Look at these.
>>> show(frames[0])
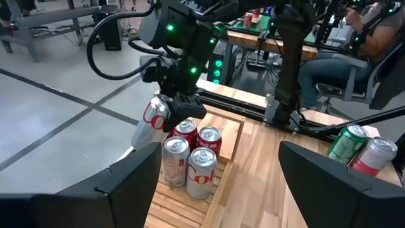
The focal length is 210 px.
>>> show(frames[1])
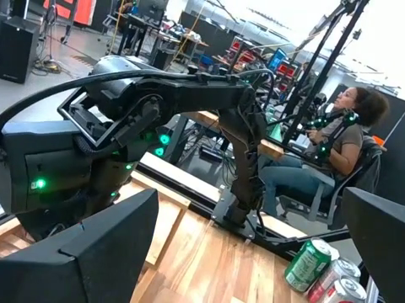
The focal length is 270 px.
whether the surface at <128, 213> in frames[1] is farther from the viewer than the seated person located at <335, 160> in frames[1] no
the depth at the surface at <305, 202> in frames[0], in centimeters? approx. 8.4 cm
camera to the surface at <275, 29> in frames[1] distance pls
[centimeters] approx. 484.5 cm
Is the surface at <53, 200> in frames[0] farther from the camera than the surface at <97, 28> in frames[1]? no
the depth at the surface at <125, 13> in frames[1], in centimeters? approx. 524.0 cm
